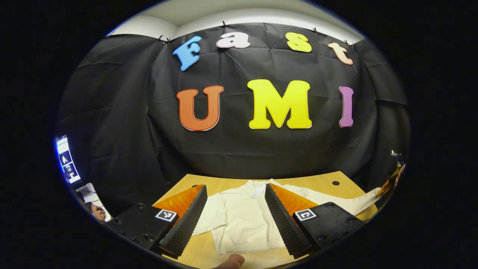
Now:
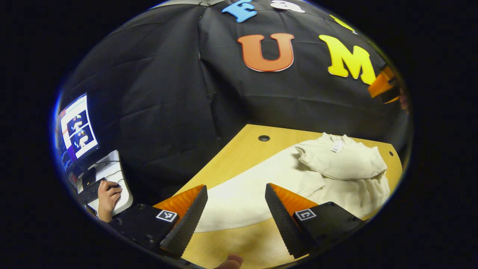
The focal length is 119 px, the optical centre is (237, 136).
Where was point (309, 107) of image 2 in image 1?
[233, 160]
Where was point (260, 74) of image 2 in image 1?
[192, 133]
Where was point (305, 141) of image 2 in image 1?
[227, 189]
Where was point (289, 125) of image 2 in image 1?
[219, 175]
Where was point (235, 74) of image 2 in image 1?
[174, 131]
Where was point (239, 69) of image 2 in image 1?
[176, 127]
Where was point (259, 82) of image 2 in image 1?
[191, 140]
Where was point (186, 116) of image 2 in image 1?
[140, 164]
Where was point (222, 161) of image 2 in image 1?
hidden
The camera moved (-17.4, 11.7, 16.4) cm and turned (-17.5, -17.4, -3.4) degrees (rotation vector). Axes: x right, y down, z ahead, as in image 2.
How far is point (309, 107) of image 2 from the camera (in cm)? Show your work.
In image 1: (233, 160)
Lens distortion: too large to triangulate
Depth by eye ≈ 49.9 cm
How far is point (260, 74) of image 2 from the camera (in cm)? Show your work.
In image 1: (192, 133)
Lens distortion: too large to triangulate
Depth by eye ≈ 54.1 cm
